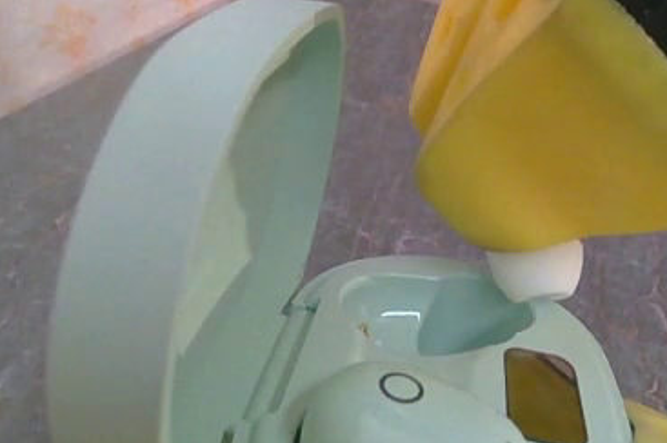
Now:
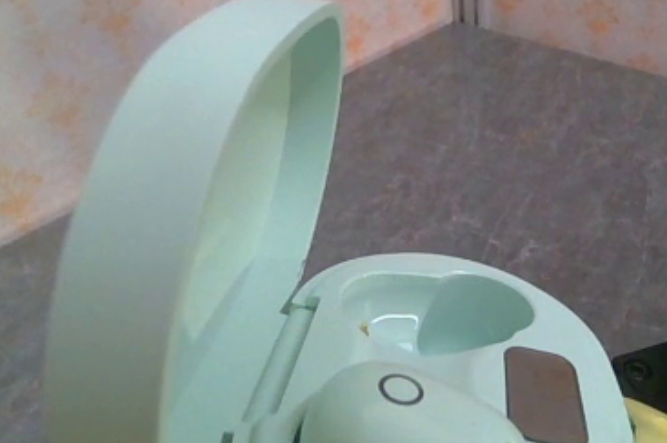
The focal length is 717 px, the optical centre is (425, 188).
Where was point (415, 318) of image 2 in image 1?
moved
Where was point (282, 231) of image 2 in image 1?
moved
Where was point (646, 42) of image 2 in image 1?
out of view
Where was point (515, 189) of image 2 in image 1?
[383, 168]
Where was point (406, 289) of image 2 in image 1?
moved
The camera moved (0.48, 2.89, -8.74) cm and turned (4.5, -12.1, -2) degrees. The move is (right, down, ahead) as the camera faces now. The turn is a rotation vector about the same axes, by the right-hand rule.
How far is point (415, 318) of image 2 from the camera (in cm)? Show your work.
Same point in image 1: it moved, so can't triangulate
Depth ≈ 9.7 cm
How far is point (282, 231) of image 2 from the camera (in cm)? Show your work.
Same point in image 1: it moved, so can't triangulate
Depth ≈ 9.8 cm
